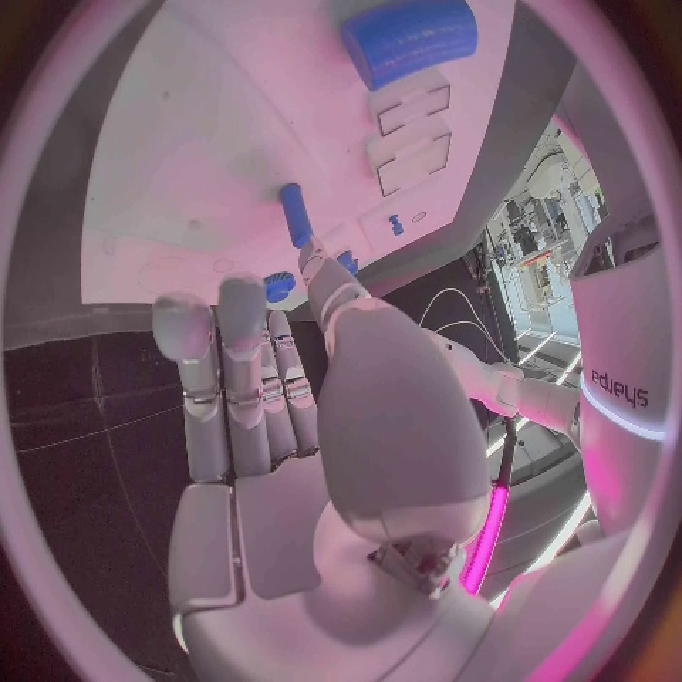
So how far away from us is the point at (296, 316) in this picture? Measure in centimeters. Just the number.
51.5
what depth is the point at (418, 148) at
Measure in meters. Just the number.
0.118
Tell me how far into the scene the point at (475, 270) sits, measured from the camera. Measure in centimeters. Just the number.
65.2
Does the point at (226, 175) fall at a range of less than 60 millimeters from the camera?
nope
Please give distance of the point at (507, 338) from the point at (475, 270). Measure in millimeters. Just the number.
825
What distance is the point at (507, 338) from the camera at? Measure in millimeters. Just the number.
1063
